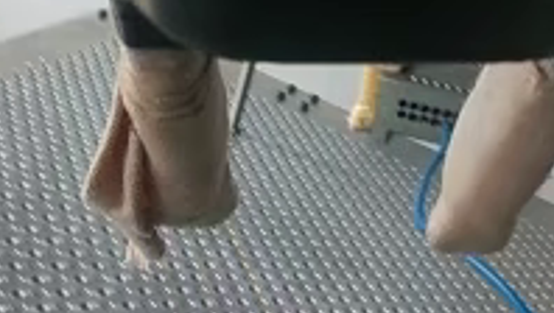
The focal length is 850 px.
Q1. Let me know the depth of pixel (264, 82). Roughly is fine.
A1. 97 cm

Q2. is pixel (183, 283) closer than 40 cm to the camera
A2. nope

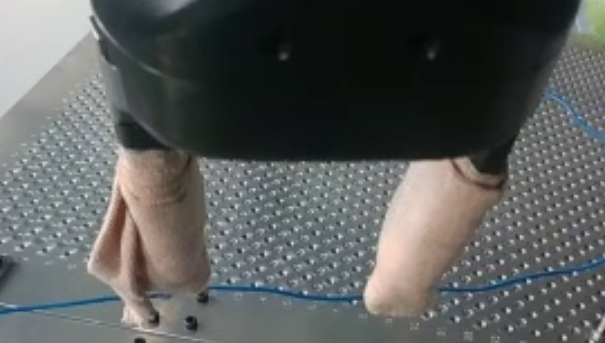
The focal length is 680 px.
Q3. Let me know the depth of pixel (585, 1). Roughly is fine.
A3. 109 cm

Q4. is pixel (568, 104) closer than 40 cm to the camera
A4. nope

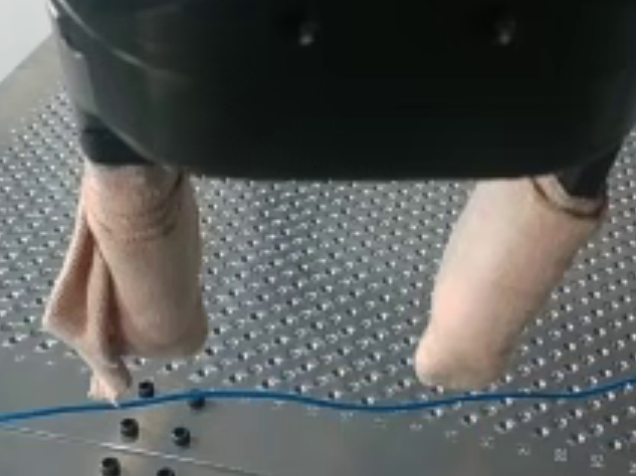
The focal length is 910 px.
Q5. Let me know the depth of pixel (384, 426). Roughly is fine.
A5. 52 cm

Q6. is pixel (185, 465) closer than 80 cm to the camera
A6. yep

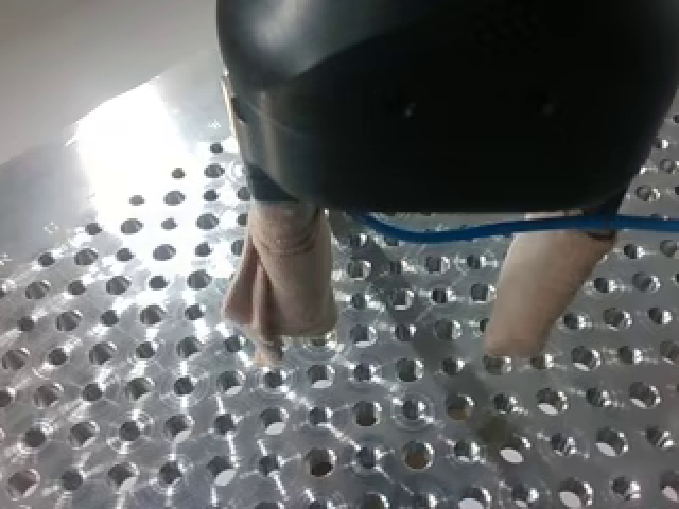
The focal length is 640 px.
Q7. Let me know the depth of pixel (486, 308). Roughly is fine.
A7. 22 cm

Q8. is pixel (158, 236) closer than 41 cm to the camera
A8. yep

